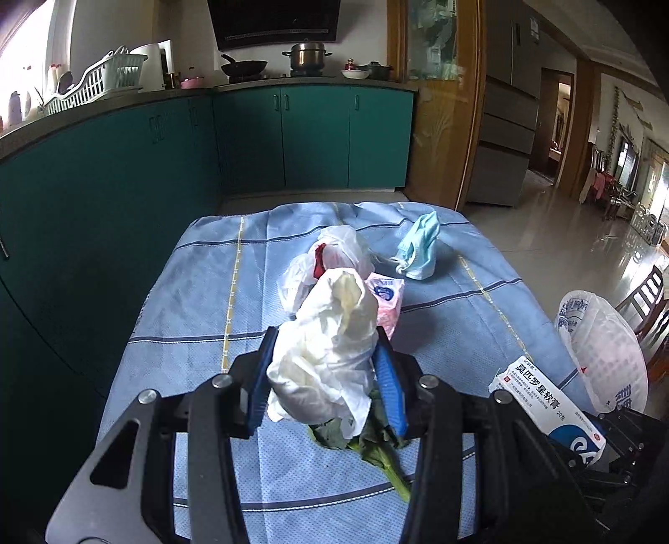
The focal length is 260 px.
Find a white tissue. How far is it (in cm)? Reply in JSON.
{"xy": [319, 370], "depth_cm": 10.2}
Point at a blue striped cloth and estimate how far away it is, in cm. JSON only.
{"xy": [470, 320], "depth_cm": 25.5}
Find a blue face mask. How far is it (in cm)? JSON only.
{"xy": [417, 259], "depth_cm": 28.1}
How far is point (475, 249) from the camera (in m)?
0.359
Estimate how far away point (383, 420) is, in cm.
16.8
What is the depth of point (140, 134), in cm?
59.6
